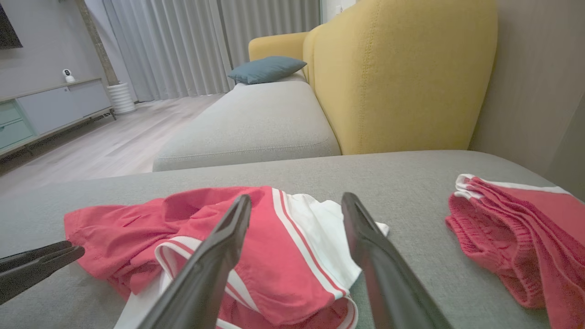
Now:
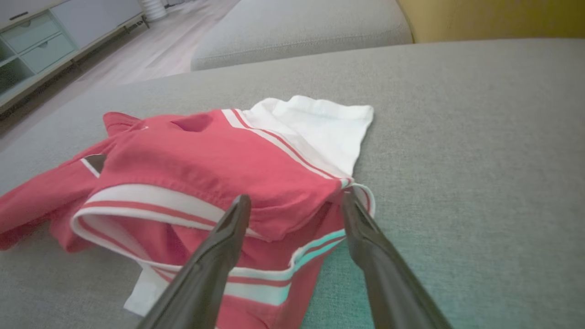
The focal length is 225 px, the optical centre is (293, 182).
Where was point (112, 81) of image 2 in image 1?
[66, 167]
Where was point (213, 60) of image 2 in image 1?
[175, 160]
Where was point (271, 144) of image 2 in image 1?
hidden
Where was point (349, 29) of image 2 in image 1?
[290, 141]
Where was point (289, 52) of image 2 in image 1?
[243, 156]
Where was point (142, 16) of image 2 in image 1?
[110, 109]
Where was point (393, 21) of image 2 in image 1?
[323, 135]
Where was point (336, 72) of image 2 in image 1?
[274, 181]
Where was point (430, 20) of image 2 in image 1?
[348, 136]
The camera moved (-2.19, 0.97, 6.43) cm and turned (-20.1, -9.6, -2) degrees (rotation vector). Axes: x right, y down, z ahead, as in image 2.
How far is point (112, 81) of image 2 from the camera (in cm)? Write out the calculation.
Same point in image 1: (66, 167)
Lens distortion: too large to triangulate
Depth by eye ~ 159.0 cm
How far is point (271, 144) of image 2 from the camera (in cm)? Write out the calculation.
Same point in image 1: hidden, so can't triangulate
Depth by eye ~ 14.8 cm
